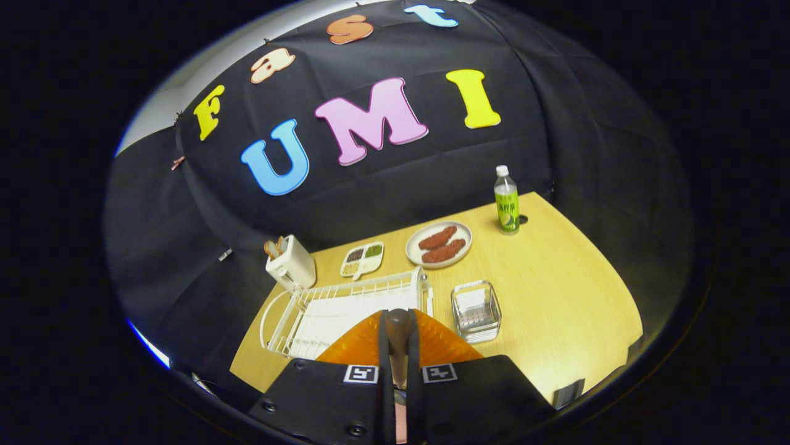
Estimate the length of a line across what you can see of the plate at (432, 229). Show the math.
Actual size ~ 19.9 cm
Edges: (407, 256), (471, 234)
Size in pixels = sqrt((471 - 407)**2 + (256 - 234)**2) = 68 px
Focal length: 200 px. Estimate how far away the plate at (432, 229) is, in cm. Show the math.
Depth = focal length * actual size / size in pixels = 200 * 19.9 / 68 = 58.5 cm
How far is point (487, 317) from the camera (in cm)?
29.8
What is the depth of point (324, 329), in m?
0.439
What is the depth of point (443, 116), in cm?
61.1
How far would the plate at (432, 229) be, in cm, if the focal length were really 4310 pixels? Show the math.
Depth = focal length * actual size / size in pixels = 4310 * 19.9 / 68 = 1261.3 cm
